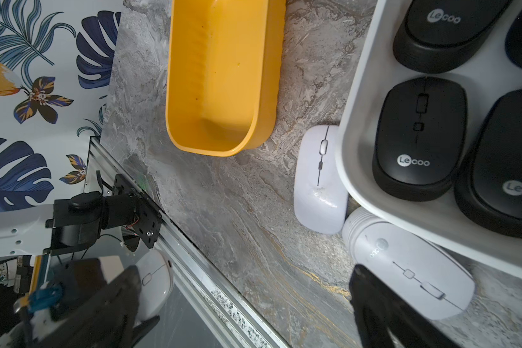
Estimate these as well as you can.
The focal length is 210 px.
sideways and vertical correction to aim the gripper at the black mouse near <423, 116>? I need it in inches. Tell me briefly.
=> Shift it 5.5 inches to the right and 1.5 inches up.
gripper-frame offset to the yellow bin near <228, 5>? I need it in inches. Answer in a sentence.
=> Go 1.3 inches to the left, 5.3 inches up and 12.8 inches forward.
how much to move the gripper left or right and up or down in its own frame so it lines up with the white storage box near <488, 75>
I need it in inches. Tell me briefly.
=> You'd move 7.3 inches to the right and 2.6 inches up.
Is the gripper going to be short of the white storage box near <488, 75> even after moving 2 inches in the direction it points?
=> Yes.
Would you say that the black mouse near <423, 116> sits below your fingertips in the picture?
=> No.
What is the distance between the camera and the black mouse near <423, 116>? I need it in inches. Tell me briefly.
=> That's 6.7 inches.
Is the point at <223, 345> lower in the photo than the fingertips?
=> Yes.
